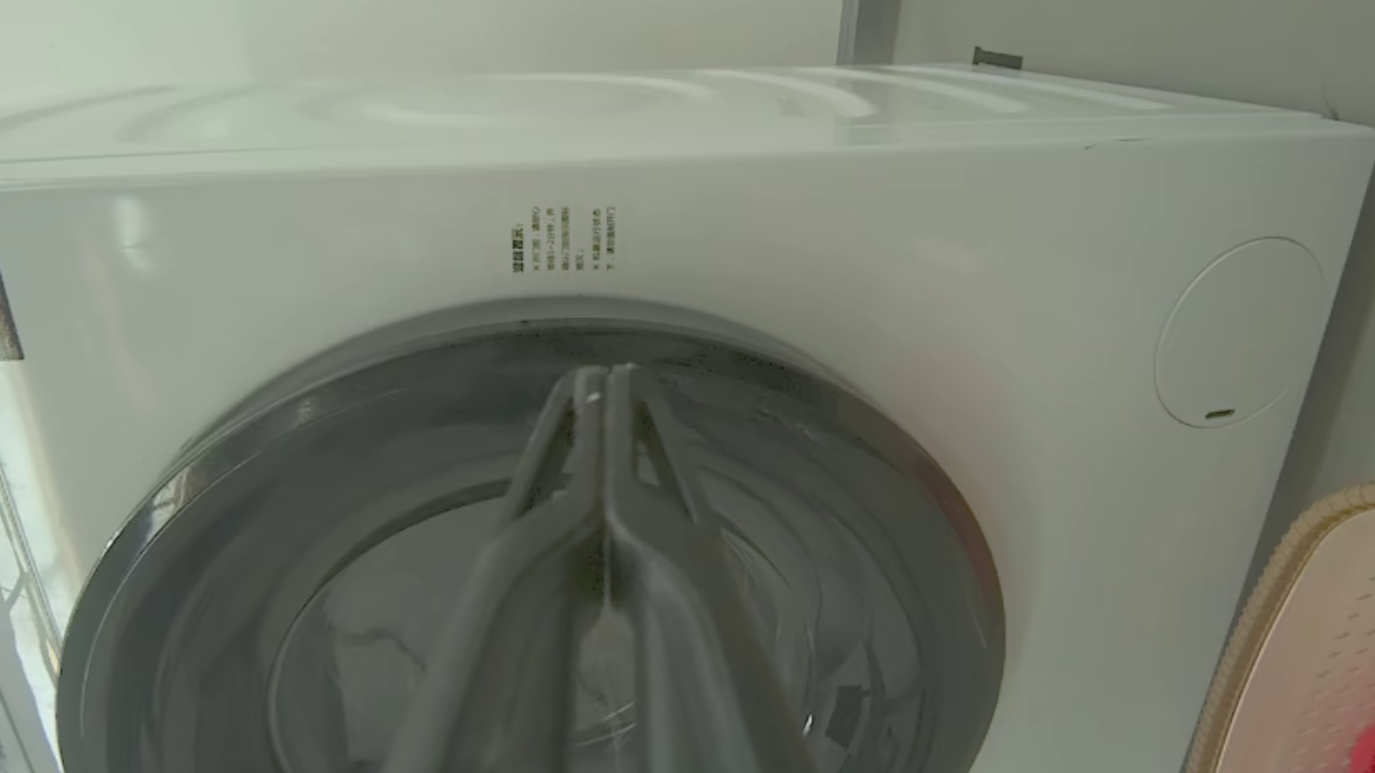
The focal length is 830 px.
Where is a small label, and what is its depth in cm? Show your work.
Position in the image: (563, 237)
Opposite edges: (506, 238), (619, 238)
Span in pixels = 619 - 506 = 113 px
Actual span ≈ 5.1 cm
Depth = focal length * actual span / span in pixels = 830 * 5.1 / 113 = 37.5 cm
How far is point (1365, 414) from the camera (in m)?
0.459
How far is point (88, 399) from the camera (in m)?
0.375
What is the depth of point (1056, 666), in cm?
50.6
